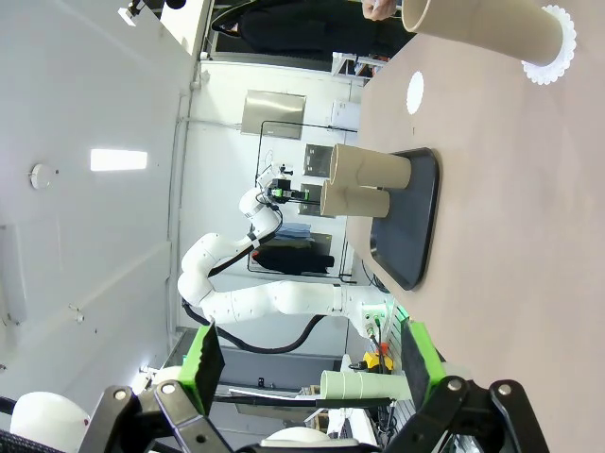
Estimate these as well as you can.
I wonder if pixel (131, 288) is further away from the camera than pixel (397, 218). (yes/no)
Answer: yes
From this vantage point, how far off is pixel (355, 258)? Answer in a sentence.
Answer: Looking through the camera, pixel (355, 258) is about 4.43 metres away.
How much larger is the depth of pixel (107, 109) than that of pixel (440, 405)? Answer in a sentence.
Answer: How much farther pixel (107, 109) is than pixel (440, 405) from the camera: 2.15 metres.
